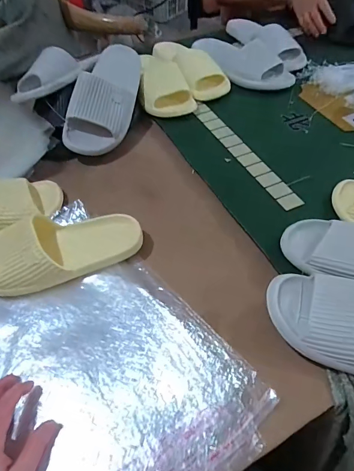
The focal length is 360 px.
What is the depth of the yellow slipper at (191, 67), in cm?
83.7
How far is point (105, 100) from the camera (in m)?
0.661
